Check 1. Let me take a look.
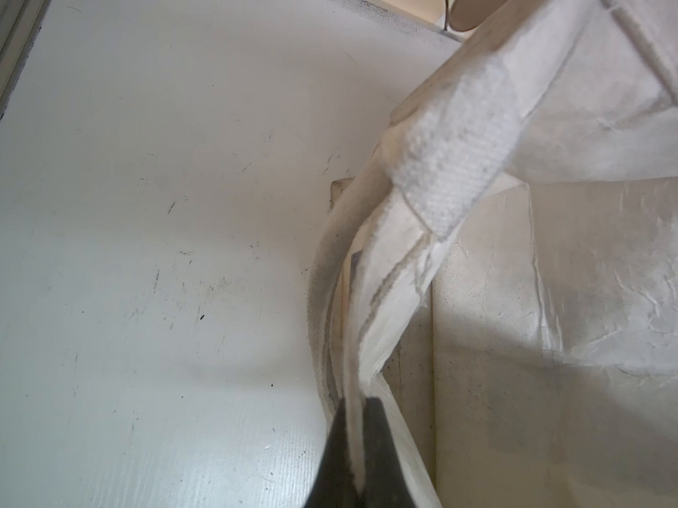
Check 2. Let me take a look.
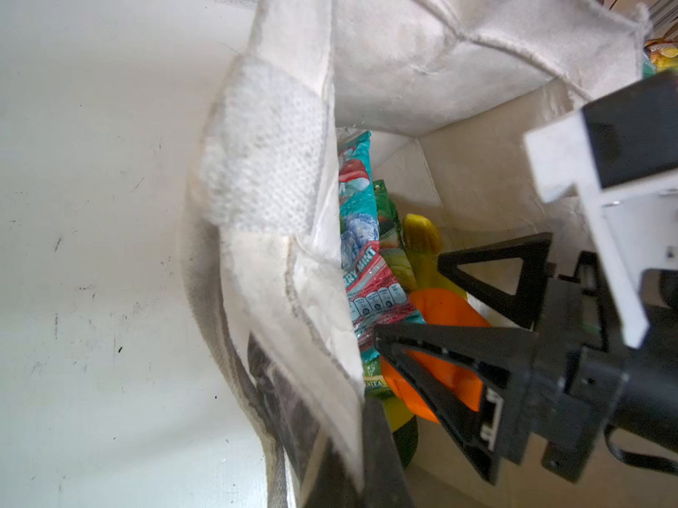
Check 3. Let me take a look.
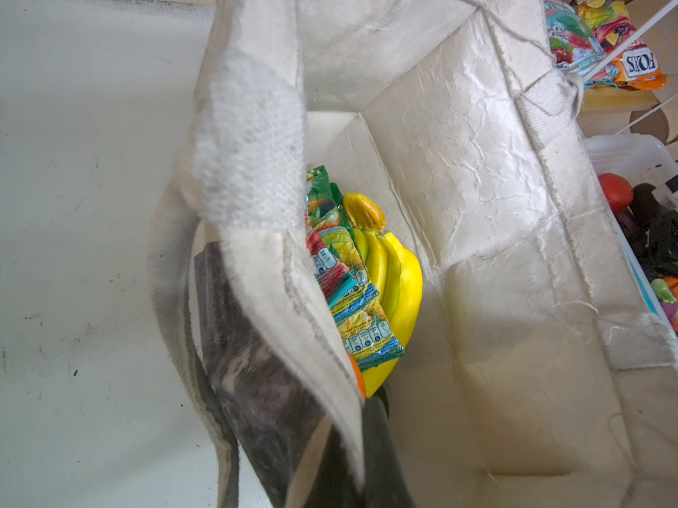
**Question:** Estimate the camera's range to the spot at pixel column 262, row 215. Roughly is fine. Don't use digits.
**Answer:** seven centimetres

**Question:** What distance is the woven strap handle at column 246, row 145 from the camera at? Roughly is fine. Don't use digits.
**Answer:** seven centimetres

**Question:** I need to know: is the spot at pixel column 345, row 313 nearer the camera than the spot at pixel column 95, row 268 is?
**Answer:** yep

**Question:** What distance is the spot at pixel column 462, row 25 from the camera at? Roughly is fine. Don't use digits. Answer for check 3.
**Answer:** seventeen centimetres

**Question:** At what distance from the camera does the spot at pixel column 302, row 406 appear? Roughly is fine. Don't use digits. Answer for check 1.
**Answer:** twenty-nine centimetres

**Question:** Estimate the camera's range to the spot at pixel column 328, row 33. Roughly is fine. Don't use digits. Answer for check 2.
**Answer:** eight centimetres

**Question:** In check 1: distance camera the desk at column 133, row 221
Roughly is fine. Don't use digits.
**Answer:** twenty-nine centimetres

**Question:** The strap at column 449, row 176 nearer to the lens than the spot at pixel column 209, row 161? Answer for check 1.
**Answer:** yep

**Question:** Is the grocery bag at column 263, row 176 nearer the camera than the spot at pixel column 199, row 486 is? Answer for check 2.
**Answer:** yep

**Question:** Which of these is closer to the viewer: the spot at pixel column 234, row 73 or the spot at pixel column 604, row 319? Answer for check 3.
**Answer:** the spot at pixel column 234, row 73

